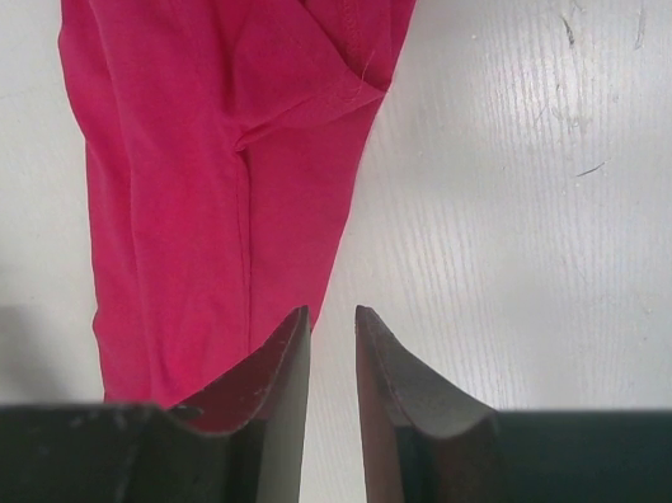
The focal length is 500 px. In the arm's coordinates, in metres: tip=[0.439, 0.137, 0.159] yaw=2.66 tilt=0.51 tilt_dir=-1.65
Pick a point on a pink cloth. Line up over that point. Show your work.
Pink cloth: pixel (228, 70)
Spot straight below the gripper: (389, 189)
Error right in the picture ≈ -0.078 m
Error up in the picture ≈ 0.063 m
Picture right, in the arm's axes = (cos(yaw), sin(yaw)) = (cos(2.66), sin(2.66)) = (-0.886, 0.463)
Picture up, in the arm's axes = (-sin(yaw), cos(yaw)) = (-0.463, -0.886)
Move = error right · picture right + error up · picture up = -0.078 · (-0.886, 0.463) + 0.063 · (-0.463, -0.886) = (0.040, -0.092) m
New position = tip + move = (0.439, 0.137) + (0.040, -0.092) = (0.479, 0.045) m
Length of the move = √(0.040² + (-0.092)²) = 0.100 m
Lined up before moving (within 0.02 m)? 0.100 ≥ 0.02, so no
